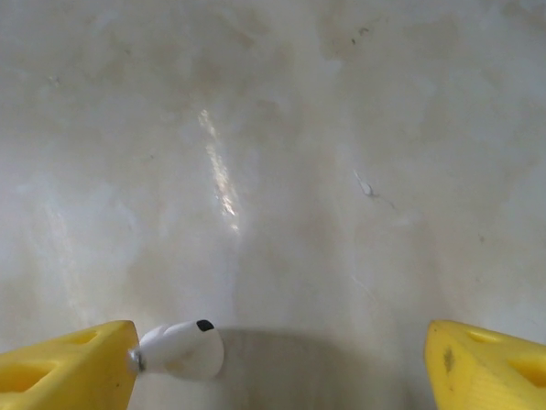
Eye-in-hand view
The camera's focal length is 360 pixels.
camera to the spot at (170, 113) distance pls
Close to 117 millimetres.
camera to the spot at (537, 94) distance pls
Close to 129 millimetres.
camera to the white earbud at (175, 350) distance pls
Close to 99 millimetres.
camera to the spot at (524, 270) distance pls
Close to 118 millimetres.
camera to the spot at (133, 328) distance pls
Close to 92 millimetres.
